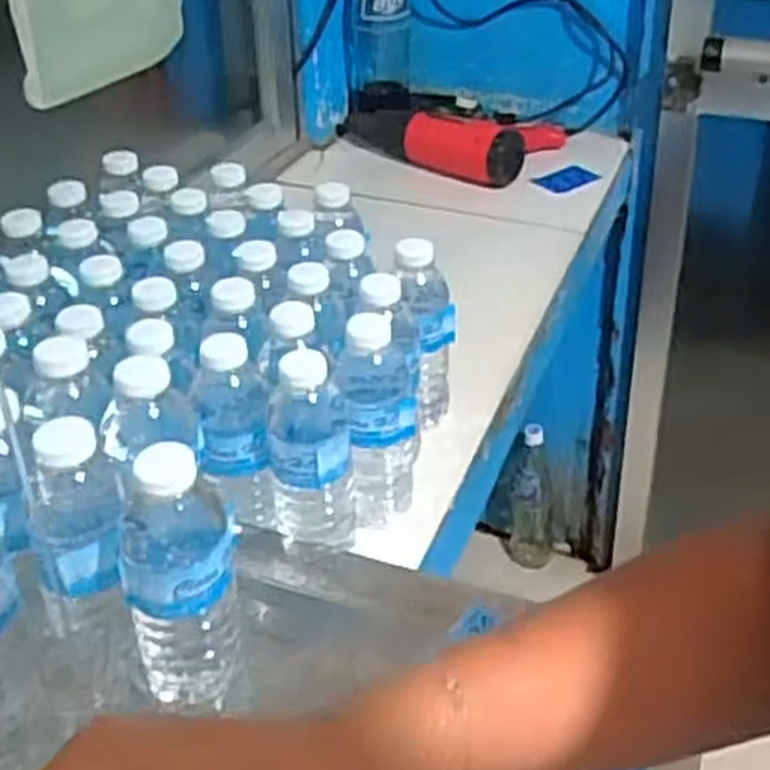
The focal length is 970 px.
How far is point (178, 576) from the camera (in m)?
0.51
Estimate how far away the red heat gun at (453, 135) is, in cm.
135.4
